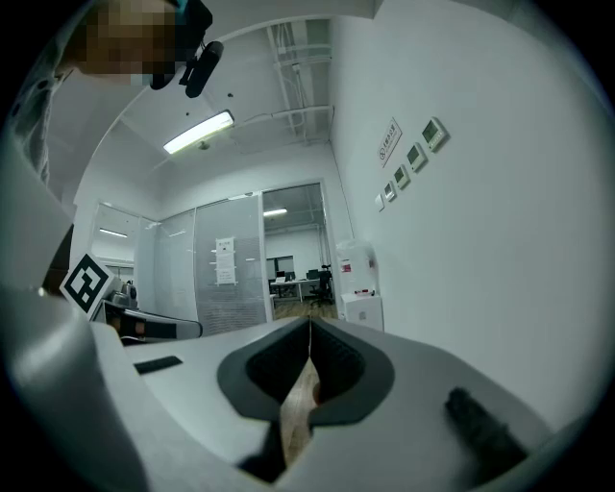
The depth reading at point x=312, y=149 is 7.0 ft.
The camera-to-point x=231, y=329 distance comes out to 6.0 ft.
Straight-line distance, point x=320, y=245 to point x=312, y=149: 9.8 ft.
